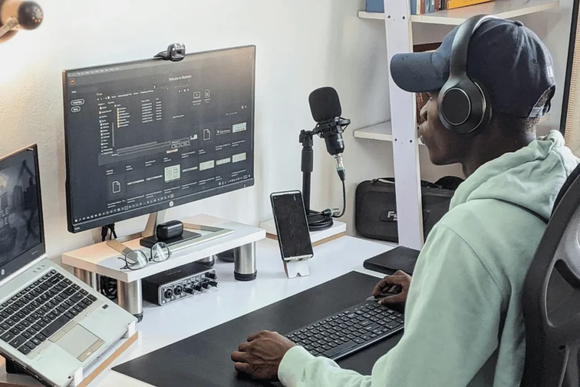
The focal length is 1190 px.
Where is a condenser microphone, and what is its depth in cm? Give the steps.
Position in the image: (330, 123)
Endpoints: (320, 88), (344, 179)
Size in pixels = sqrt((344 - 320)^2 + (179 - 88)^2) = 94 px
Real size: about 24.8 cm
Distance from the camera = focal length * real size / size in pixels = 1190 * 24.8 / 94 = 314.0 cm
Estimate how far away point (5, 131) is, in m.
2.633
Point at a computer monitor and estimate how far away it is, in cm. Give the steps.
Position in the image: (156, 135)
Endpoints: (66, 179), (254, 88)
Size in pixels = sqrt((254 - 66)^2 + (179 - 88)^2) = 209 px
Real size: about 48.4 cm
Distance from the camera = focal length * real size / size in pixels = 1190 * 48.4 / 209 = 275.6 cm
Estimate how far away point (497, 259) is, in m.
1.981
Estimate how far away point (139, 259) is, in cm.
263.5
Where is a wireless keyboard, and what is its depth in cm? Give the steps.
Position in the image: (348, 331)
Endpoints: (294, 342), (403, 317)
Size in pixels = sqrt((403 - 294)^2 + (342 - 317)^2) = 112 px
Real size: about 24.0 cm
Distance from the camera = focal length * real size / size in pixels = 1190 * 24.0 / 112 = 255.0 cm
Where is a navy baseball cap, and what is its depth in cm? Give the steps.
Position in the image: (487, 67)
Endpoints: (391, 64), (553, 69)
Size in pixels = sqrt((553 - 391)^2 + (69 - 64)^2) = 162 px
Real size: about 28.2 cm
Distance from the camera = focal length * real size / size in pixels = 1190 * 28.2 / 162 = 207.1 cm
